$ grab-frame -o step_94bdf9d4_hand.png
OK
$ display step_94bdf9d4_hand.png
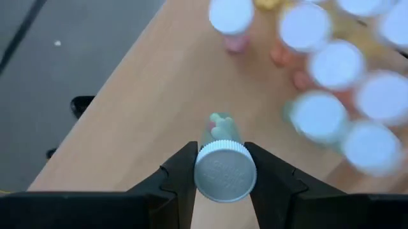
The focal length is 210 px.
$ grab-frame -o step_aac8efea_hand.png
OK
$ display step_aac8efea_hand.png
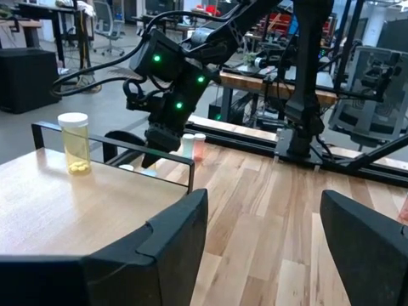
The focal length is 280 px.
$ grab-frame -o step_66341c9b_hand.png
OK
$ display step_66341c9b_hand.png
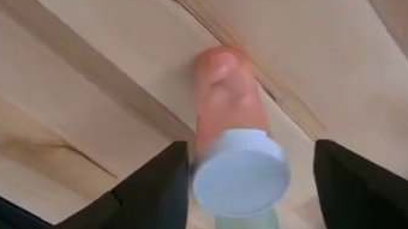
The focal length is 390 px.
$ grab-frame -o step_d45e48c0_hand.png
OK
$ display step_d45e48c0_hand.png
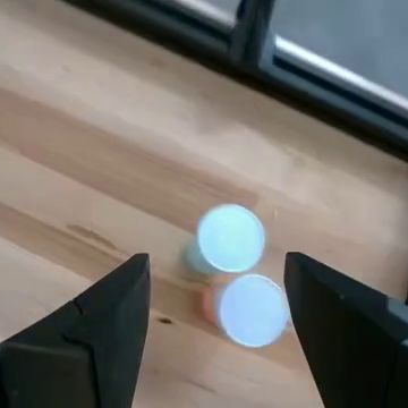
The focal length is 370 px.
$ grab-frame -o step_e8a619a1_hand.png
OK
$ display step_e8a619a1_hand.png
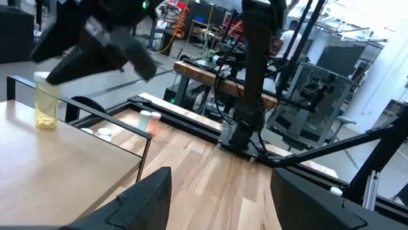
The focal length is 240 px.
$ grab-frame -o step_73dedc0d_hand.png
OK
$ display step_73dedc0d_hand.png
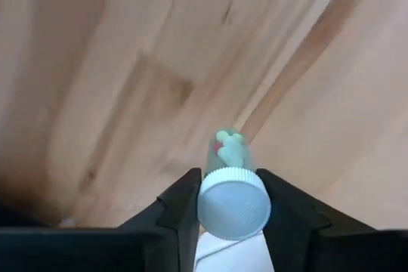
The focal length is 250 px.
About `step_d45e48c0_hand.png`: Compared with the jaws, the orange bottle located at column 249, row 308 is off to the right.
